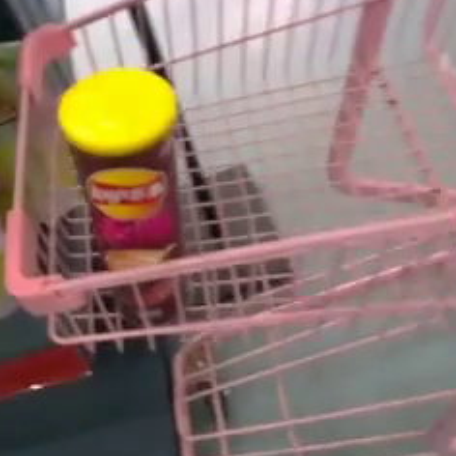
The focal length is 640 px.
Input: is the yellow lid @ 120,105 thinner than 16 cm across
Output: yes
